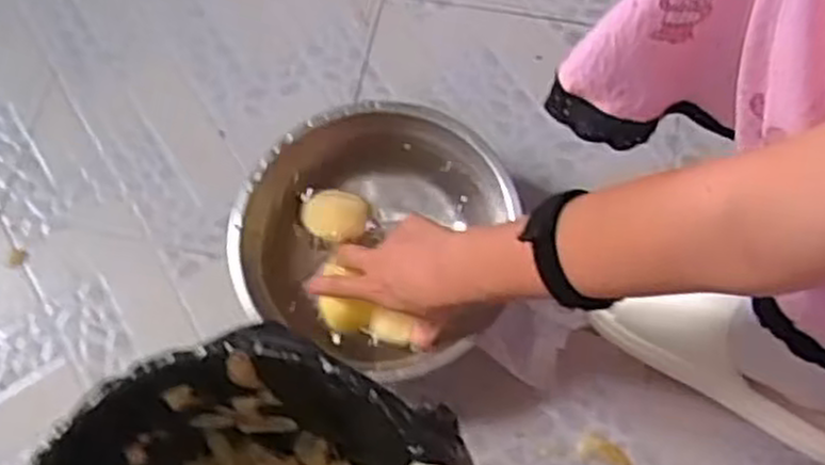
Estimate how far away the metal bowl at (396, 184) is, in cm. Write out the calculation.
Opposite edges: (230, 214), (521, 214)
Real size ≈ 24.6 cm
Size in the image = 521 - 230 = 291 px
Focal length ≈ 830 px
Depth = focal length * real size / size in the image = 830 * 24.6 / 291 = 70.2 cm
